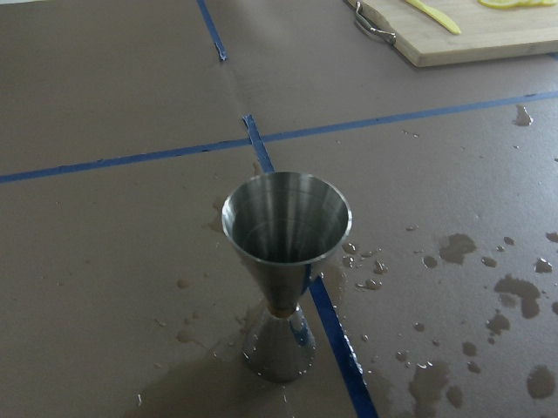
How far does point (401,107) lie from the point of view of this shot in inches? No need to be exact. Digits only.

15

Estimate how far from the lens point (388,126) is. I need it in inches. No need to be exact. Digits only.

14

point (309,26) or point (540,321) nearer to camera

point (540,321)

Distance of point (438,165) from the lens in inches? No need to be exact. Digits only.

13

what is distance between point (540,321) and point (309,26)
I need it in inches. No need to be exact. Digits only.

15

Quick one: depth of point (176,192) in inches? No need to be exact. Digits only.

12

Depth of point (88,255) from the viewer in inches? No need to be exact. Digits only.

10

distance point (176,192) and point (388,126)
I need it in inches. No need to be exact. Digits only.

8

